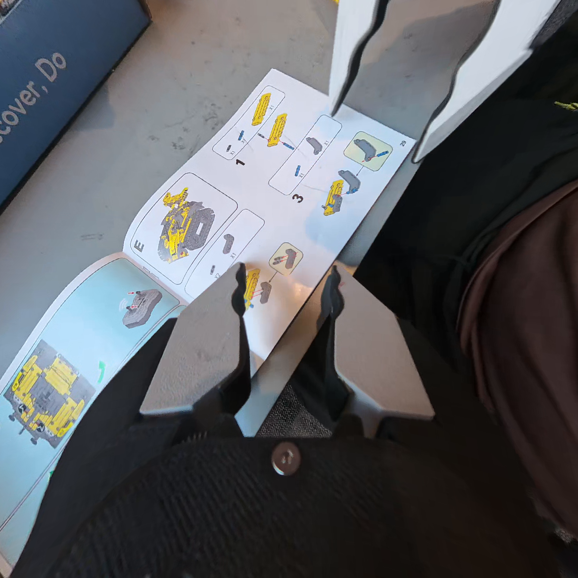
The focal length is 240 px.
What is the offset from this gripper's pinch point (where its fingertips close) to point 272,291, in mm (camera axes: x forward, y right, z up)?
(7, -11, -16)

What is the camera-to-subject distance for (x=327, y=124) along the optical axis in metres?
0.179

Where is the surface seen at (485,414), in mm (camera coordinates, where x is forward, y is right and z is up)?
(62, 50, -32)

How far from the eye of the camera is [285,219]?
166 millimetres

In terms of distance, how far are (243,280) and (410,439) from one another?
9.8cm

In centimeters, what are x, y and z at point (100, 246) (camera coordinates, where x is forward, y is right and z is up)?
(17.5, -13.6, 3.1)

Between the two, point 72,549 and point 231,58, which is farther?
point 231,58

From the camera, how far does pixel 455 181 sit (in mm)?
269

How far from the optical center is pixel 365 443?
0.052m

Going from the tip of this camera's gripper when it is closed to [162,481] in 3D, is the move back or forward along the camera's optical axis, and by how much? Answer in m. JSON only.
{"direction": "back", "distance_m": 0.106}

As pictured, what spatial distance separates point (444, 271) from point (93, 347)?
313 mm

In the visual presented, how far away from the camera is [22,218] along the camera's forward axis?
0.599ft

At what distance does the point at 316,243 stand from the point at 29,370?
207 mm

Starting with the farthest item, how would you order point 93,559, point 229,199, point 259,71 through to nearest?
point 259,71
point 229,199
point 93,559

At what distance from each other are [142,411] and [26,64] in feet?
0.795

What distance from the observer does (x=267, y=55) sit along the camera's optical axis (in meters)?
0.196

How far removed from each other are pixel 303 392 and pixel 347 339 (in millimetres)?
220

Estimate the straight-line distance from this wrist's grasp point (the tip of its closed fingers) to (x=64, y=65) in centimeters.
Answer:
21.8

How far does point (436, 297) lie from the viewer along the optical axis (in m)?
0.254

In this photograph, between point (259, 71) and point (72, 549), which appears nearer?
point (72, 549)

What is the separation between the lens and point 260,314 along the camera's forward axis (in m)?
0.157

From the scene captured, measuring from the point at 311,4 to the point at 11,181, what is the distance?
27.5 cm

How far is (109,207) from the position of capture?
0.180 metres

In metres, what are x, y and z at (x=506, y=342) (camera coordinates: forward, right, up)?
(0.209, 0.187, -0.046)

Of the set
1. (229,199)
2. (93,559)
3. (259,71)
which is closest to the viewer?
(93,559)

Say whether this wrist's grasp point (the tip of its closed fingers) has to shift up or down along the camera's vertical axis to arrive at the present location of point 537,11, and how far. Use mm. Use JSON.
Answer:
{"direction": "up", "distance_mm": 93}
